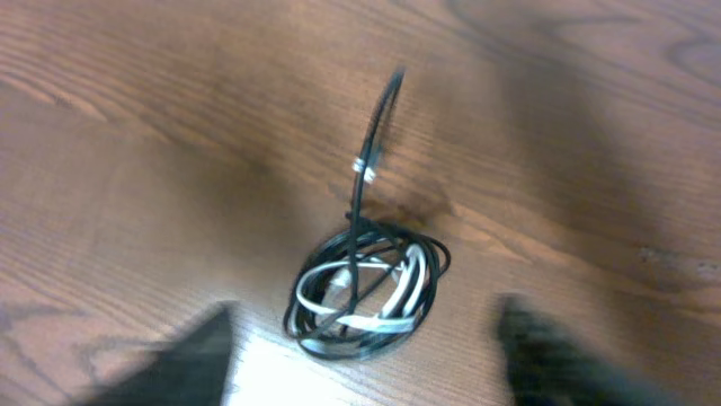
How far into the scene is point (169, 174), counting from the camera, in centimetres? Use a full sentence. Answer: The distance between the lens and point (169, 174) is 36.6cm.
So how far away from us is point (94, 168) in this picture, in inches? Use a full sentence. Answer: Point (94, 168) sits 14.4in from the camera.
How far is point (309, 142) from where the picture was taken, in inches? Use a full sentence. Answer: Point (309, 142) sits 14.6in from the camera.
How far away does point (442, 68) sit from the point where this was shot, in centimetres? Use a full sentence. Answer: Relative to the camera, point (442, 68) sits at a depth of 38.5cm.
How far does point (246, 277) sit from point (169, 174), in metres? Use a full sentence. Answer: distance from point (169, 174) to point (246, 277) is roughly 0.131m
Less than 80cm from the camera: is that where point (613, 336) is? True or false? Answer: True
